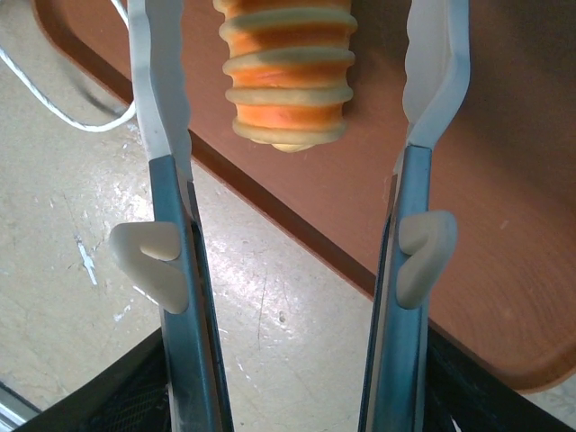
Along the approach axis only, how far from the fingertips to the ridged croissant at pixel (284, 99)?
0.076 m
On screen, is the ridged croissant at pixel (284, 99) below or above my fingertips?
above
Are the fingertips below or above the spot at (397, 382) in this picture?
above
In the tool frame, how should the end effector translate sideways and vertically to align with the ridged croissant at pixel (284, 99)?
left: 0.004 m, up: 0.048 m
